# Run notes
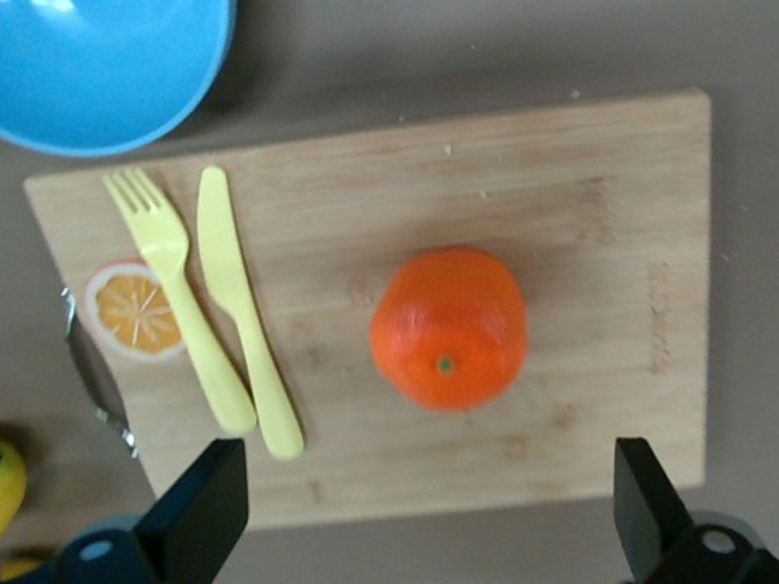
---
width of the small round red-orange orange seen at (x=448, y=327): 3 inches
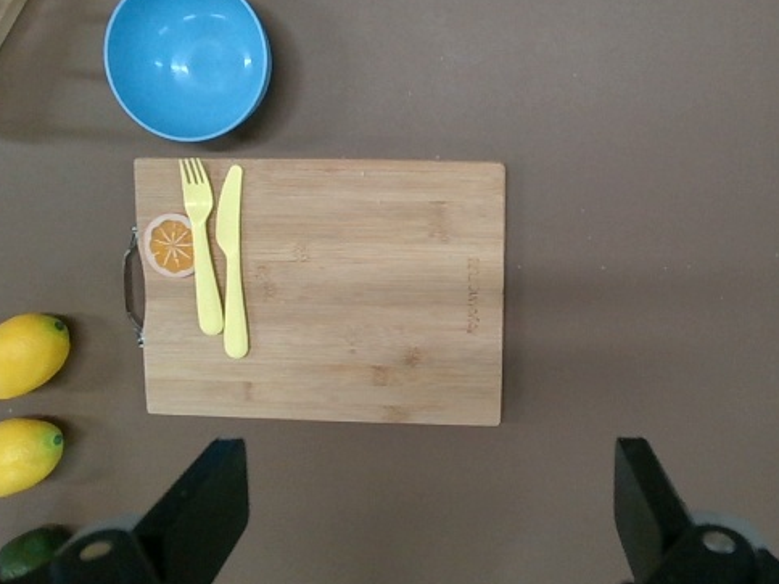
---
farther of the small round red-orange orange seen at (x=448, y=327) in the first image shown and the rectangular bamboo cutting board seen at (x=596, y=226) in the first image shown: The rectangular bamboo cutting board
